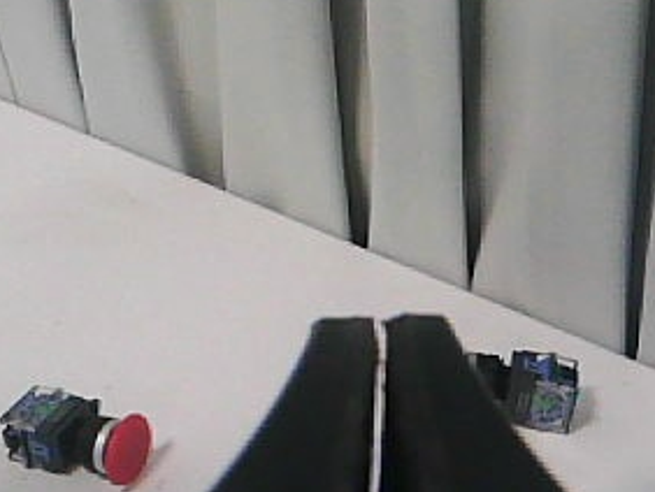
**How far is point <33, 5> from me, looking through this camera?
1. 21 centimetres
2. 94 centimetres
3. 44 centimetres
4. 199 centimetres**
2

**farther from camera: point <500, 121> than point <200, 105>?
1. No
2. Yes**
1

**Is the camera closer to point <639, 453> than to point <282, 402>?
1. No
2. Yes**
1

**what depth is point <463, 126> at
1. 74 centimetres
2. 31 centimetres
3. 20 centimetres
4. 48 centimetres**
1

